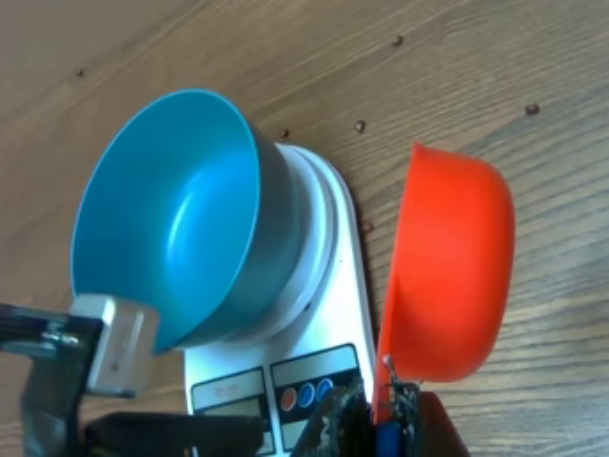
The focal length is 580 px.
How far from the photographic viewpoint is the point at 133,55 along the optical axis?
2.082 ft

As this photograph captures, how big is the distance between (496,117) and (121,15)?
42.7 cm

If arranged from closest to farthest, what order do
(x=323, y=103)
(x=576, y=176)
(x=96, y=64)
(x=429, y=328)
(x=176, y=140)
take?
(x=429, y=328)
(x=576, y=176)
(x=176, y=140)
(x=323, y=103)
(x=96, y=64)

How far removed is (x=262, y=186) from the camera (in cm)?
32.0

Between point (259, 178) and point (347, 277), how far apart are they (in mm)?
91

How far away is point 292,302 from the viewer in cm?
37.1

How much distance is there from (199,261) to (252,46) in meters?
0.209

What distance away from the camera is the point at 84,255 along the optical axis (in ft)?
1.357

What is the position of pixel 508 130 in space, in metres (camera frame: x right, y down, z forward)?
(0.129, -0.062, 0.346)

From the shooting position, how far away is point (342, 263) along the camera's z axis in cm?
37.2

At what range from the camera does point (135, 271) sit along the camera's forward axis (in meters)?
0.432

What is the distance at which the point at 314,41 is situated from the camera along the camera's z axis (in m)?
0.475

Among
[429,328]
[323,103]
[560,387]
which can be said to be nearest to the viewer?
[429,328]

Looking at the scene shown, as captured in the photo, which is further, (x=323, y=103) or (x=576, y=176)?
(x=323, y=103)

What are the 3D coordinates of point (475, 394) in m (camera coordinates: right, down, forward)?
(0.098, 0.095, 0.320)

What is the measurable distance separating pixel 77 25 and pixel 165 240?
1.022ft

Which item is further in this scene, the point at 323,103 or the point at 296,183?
the point at 323,103

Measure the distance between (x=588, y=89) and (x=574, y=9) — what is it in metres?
0.059

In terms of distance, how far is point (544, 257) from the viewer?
0.313 m

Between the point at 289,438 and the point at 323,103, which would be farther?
the point at 323,103

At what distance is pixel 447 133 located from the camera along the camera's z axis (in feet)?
1.225

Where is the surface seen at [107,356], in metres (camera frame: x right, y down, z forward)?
(-0.082, 0.054, 0.262)

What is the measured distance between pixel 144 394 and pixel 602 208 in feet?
1.229
